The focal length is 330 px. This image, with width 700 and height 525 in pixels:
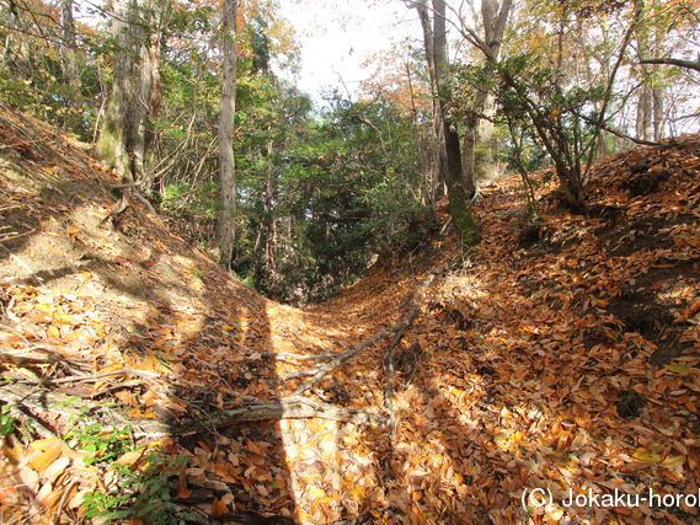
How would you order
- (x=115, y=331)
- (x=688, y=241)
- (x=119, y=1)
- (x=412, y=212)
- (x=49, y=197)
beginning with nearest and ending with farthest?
(x=115, y=331) → (x=688, y=241) → (x=49, y=197) → (x=119, y=1) → (x=412, y=212)

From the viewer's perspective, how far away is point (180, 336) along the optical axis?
3.07 m

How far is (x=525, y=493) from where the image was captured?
86.3 inches

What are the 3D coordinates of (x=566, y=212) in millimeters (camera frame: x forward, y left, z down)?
(5004, -3369, -784)

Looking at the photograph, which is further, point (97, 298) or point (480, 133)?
point (480, 133)

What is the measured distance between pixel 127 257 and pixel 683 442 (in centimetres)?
553

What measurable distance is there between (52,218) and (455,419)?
4547 millimetres

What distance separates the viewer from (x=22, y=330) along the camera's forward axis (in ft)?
6.85

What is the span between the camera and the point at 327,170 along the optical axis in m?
11.0

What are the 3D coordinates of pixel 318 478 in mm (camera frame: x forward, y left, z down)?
(2300, 220, 1515)

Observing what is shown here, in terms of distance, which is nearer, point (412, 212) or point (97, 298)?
point (97, 298)

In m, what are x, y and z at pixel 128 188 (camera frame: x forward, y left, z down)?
(6.03, 3.99, -1.34)

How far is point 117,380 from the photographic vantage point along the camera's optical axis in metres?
2.06

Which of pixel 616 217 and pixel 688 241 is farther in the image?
pixel 616 217

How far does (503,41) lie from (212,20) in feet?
23.3

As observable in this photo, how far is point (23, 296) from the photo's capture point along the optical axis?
7.78 ft

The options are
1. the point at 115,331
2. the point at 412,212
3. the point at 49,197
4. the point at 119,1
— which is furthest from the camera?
the point at 412,212

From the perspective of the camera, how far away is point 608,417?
2.47 m

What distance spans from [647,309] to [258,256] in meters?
11.2

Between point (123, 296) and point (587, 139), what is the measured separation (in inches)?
258

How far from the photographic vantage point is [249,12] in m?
12.2

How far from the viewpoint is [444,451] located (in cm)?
264

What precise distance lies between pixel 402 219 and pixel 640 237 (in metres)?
5.76
